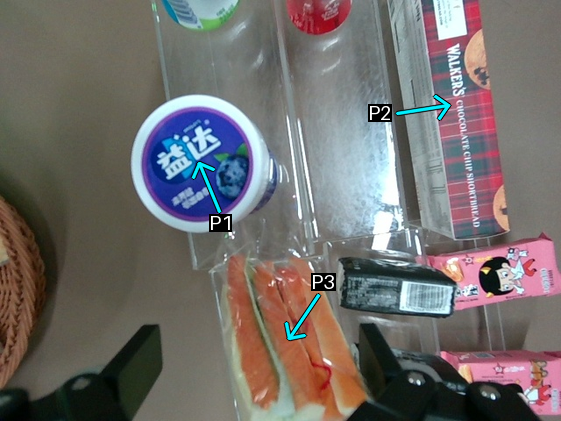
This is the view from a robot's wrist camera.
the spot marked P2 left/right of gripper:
Right.
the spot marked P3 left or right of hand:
Right.
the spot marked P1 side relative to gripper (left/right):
Left.
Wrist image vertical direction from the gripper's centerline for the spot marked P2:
Up.
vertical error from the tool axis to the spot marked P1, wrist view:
2.9 in up.
